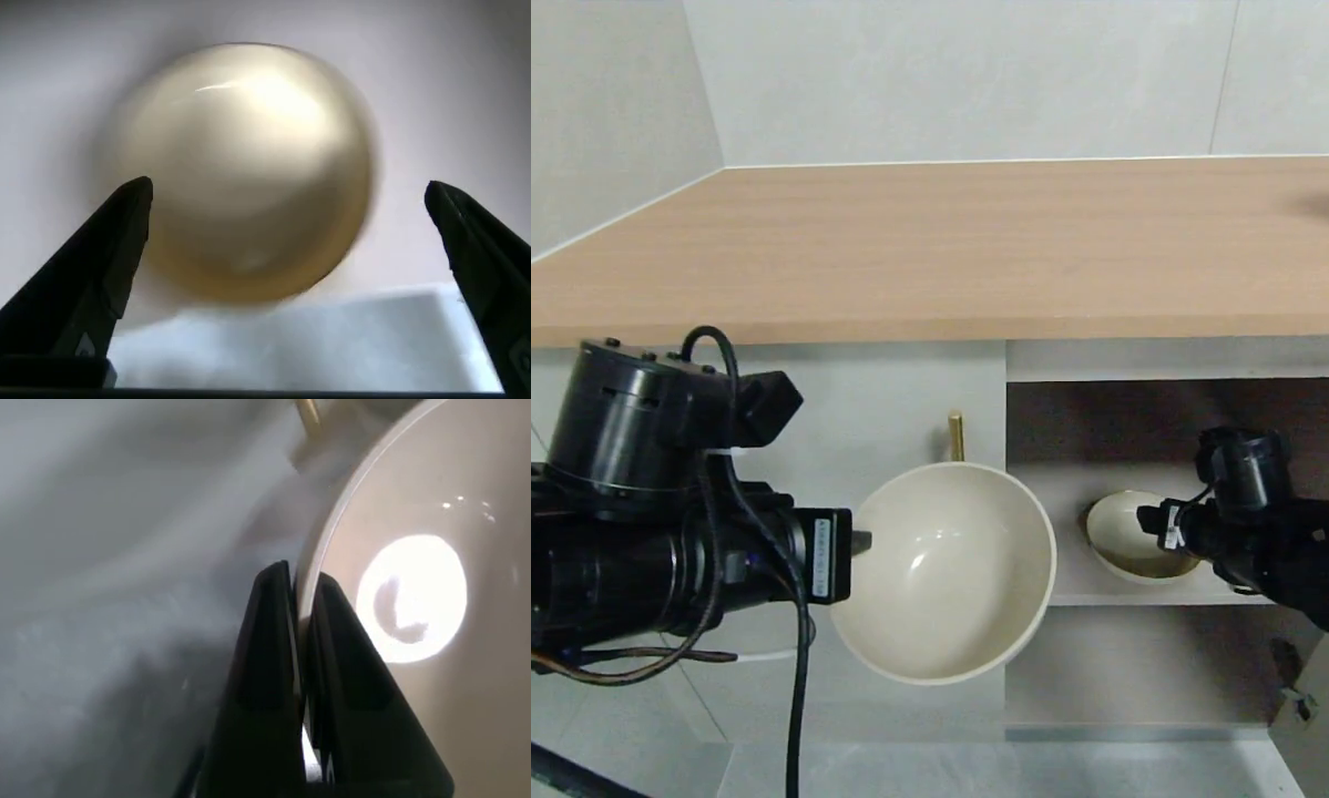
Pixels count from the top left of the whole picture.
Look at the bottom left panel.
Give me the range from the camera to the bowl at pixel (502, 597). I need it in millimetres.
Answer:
Estimated at 184 mm.
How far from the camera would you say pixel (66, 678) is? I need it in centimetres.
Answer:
Pixel (66, 678) sits about 66.5 cm away.
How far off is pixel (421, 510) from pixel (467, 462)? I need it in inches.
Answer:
approx 0.9 in
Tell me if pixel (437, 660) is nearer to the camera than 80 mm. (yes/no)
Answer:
no
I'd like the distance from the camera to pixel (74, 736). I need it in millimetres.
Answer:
I'd estimate 659 mm.
